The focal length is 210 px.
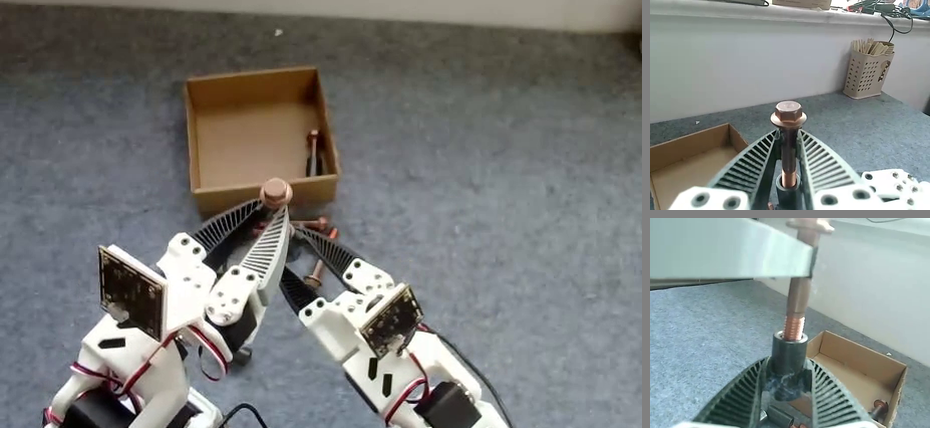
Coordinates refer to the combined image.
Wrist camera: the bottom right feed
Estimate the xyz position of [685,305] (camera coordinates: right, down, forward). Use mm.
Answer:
(-261, -44, 548)

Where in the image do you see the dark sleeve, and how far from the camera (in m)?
(790, 357), 0.103 m

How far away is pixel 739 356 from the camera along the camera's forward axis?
0.39 meters

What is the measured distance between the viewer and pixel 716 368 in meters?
0.36

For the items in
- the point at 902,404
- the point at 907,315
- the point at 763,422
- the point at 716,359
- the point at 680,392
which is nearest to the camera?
the point at 763,422

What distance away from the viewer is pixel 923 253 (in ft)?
1.27

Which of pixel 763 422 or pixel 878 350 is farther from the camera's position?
pixel 878 350

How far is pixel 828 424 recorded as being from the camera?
0.249ft

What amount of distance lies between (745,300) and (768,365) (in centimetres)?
54.0

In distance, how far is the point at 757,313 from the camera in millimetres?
558

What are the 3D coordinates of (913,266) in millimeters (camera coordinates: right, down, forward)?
(239, -109, 406)

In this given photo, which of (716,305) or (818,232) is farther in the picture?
(716,305)

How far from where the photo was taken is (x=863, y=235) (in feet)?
1.52

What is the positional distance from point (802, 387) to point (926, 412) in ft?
1.02

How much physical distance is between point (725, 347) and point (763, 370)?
322 mm

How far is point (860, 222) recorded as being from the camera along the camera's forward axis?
1.437 ft

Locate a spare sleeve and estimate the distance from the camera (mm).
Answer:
[780, 415], 271 mm

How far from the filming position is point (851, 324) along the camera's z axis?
0.54m

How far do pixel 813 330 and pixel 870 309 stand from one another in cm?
14.4
